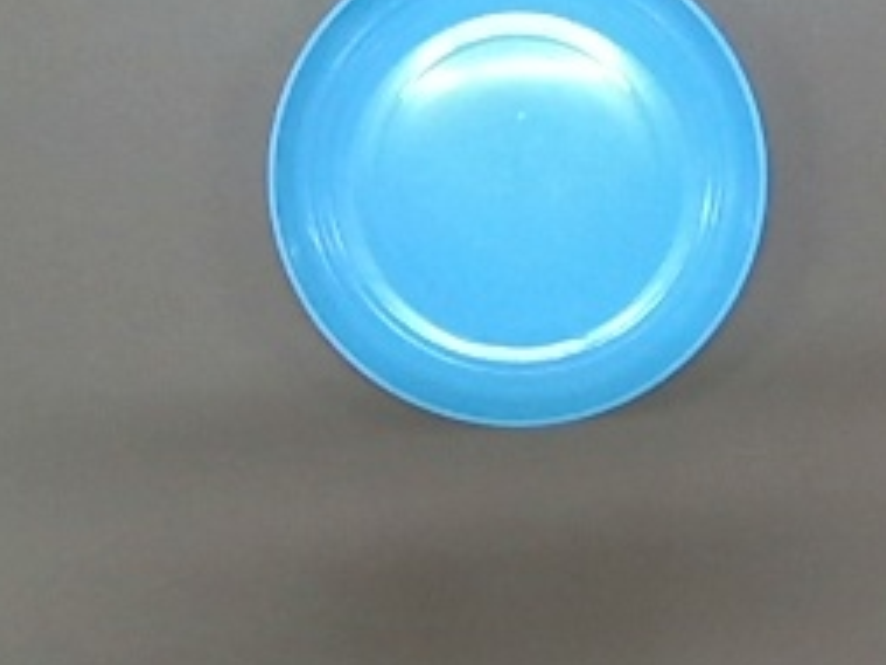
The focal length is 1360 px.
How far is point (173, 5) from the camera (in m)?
0.55
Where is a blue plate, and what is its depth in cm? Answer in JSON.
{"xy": [516, 138], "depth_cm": 55.3}
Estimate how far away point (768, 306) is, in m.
0.57
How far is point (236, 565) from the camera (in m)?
0.58
